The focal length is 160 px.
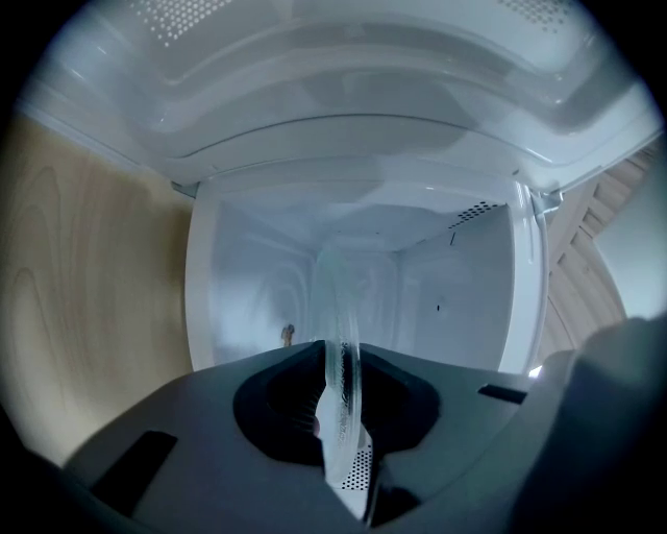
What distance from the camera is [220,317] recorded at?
0.09 m

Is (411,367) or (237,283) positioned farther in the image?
(237,283)

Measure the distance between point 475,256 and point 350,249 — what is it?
0.742ft

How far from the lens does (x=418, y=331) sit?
22.1cm

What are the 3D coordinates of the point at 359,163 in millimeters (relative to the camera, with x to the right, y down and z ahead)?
(11, -47, 63)

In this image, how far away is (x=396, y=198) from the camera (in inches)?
3.19

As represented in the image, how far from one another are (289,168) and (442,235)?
146mm

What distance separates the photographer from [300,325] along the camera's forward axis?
243mm

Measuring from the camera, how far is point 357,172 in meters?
0.07

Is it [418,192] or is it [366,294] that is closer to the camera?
[418,192]

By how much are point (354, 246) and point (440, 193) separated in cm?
22.3

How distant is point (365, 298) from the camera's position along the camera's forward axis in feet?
1.02

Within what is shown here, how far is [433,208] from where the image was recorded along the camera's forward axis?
0.09 metres

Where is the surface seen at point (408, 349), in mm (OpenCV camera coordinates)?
(129, 144, 243)

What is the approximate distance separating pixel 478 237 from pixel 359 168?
92mm

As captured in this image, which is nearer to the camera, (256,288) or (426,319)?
(256,288)

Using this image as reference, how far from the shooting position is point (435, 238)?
0.497ft

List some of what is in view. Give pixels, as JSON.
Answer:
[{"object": "clear glass turntable plate", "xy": [343, 314]}]
